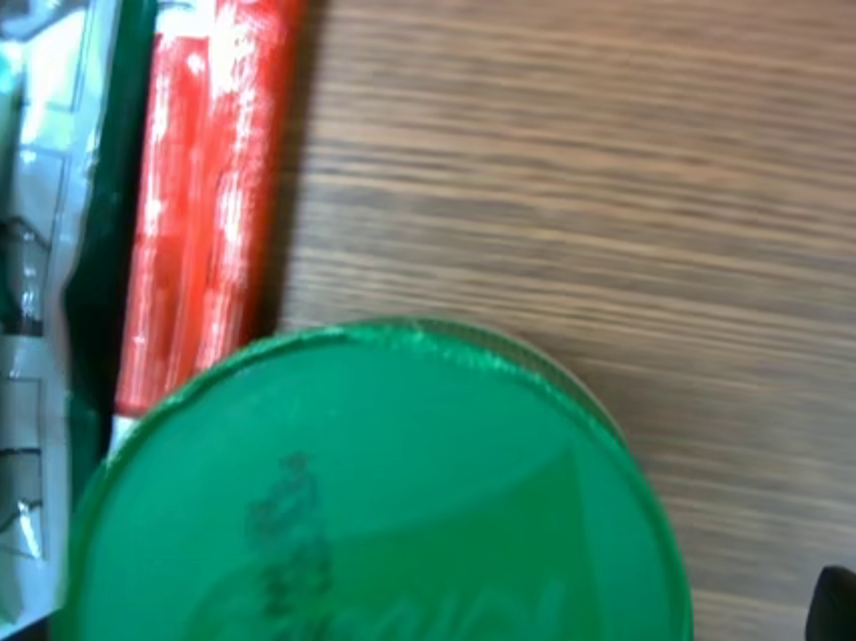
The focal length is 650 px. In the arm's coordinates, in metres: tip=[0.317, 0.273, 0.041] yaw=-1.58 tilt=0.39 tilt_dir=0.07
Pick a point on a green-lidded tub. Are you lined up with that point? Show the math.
Green-lidded tub: at (373, 549)
Going straight down, the gripper lands at: (493, 597)
Error right in the image ≈ -0.010 m
Error up in the image ≈ 0.017 m
Image right, in the arm's axes = (cos(yaw), sin(yaw)) = (cos(-1.58), sin(-1.58)) = (-0.009, -1.000)
Image up, in the arm's axes = (-sin(yaw), cos(yaw)) = (1.000, -0.009)
Move = error right × image right + error up × image up = -0.010 × (-0.009, -1.000) + 0.017 × (1.000, -0.009) = (0.017, 0.010) m
Goal = tip + move = (0.317, 0.273) + (0.017, 0.010) = (0.334, 0.283) m
Distance to move = √(0.017² + 0.010²) = 0.01972 m
Lined up (within 0.02 m)? 0.01972 < 0.02, so yes
